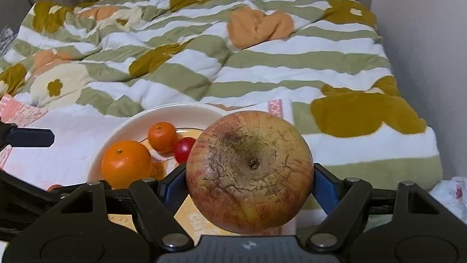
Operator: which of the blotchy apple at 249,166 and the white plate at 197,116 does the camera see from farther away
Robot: the white plate
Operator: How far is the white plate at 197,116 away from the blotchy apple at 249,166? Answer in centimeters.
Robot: around 19.5 centimeters
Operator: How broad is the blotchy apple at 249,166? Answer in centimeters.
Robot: around 6.0 centimeters
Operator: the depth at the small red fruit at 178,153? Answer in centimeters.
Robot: around 26.0 centimeters
